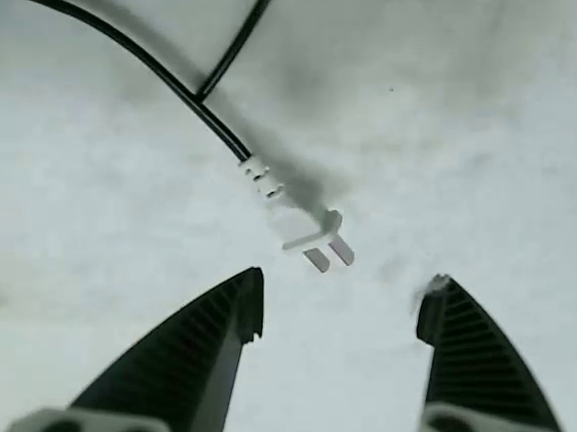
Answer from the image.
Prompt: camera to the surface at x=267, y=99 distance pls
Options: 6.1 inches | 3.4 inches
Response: 6.1 inches

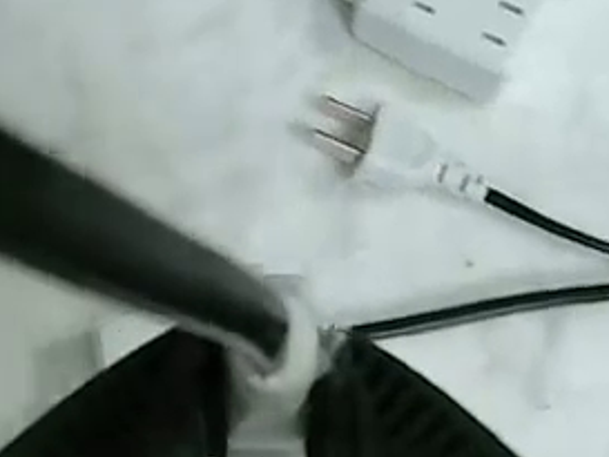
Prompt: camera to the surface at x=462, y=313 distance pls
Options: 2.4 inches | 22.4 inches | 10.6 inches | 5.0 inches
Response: 10.6 inches

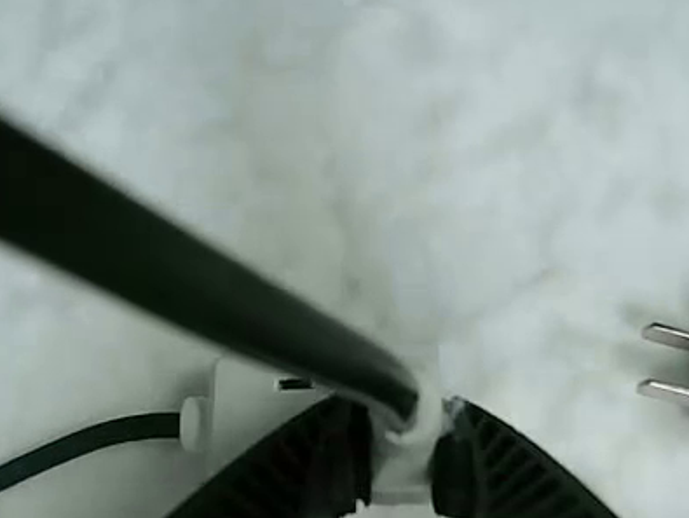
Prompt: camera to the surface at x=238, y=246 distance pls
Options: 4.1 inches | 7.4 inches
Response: 7.4 inches

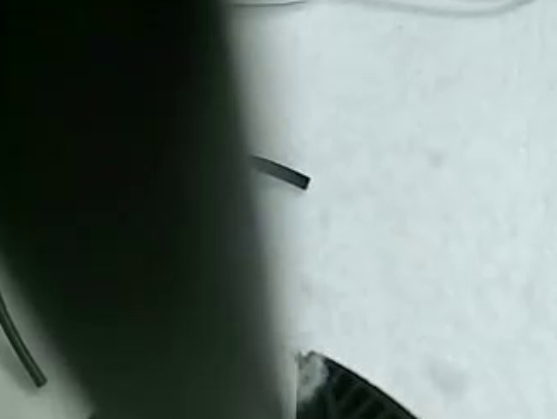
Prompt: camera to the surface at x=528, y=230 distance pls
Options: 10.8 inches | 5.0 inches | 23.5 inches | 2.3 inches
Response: 10.8 inches

